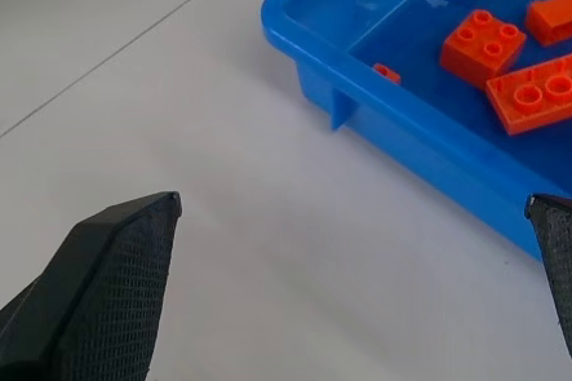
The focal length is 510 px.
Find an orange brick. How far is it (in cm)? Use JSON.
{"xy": [483, 47], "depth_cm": 24.6}
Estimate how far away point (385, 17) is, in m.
0.285
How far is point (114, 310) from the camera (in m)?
0.071
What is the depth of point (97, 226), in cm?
7.6
